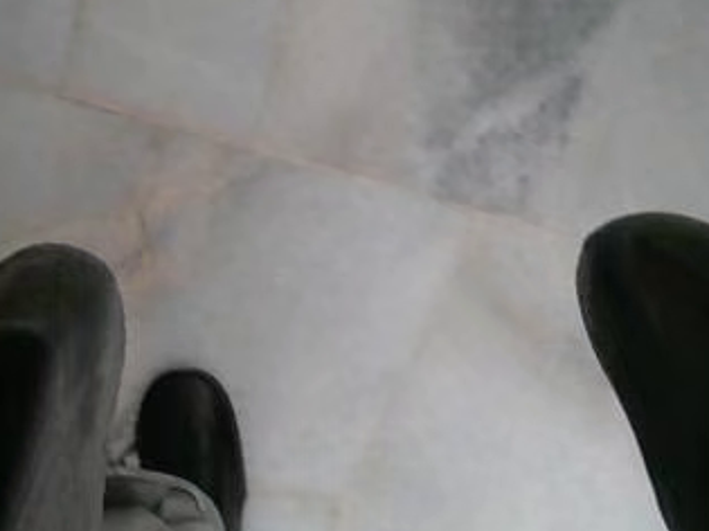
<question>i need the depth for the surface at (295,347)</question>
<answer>65.3 cm</answer>
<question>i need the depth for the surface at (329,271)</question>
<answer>65.7 cm</answer>
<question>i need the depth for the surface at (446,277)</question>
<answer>66.8 cm</answer>
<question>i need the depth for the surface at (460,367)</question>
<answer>66.8 cm</answer>
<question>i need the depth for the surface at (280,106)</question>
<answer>65.7 cm</answer>
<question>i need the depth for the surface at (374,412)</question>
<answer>65.9 cm</answer>
